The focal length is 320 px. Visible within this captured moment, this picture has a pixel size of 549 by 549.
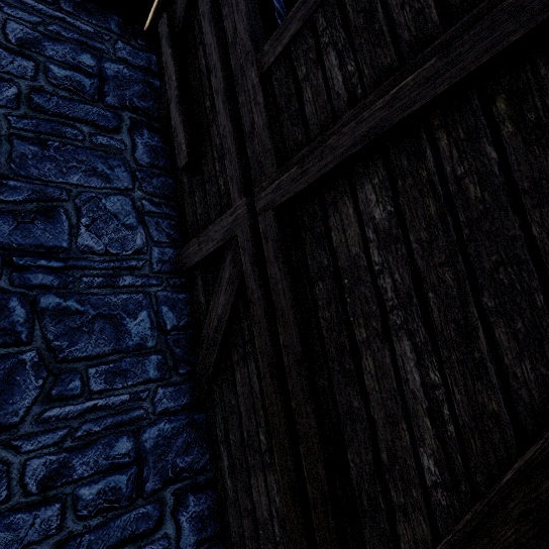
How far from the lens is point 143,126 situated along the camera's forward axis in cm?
362

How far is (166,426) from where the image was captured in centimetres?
289

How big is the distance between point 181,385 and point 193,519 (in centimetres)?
114

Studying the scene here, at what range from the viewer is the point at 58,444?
7.95 ft

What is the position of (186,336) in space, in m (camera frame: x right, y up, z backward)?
(-0.86, -0.62, -3.23)

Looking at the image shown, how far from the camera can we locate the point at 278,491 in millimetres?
2263

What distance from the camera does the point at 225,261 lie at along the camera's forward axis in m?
2.66

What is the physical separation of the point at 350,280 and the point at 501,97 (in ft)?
3.30

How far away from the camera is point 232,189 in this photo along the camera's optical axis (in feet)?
8.31

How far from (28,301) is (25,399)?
0.72 m

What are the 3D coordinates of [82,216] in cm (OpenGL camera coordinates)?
(-169, 51, -298)

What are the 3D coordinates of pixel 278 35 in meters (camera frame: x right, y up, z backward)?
(0.03, 1.55, -2.15)

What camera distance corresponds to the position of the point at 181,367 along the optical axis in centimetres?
311

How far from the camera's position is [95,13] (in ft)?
12.0

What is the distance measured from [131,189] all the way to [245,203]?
61.4 inches

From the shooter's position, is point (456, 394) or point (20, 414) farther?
point (20, 414)

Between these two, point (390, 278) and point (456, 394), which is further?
point (390, 278)

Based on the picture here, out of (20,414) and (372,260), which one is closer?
(372,260)

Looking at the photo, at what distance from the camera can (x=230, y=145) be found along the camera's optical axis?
8.37 ft

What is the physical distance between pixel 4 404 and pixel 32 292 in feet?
2.66

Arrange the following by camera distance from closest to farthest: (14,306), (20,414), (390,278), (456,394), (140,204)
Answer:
(456,394), (390,278), (20,414), (14,306), (140,204)

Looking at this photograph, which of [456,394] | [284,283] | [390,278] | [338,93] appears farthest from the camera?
[284,283]

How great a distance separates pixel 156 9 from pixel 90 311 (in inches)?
131
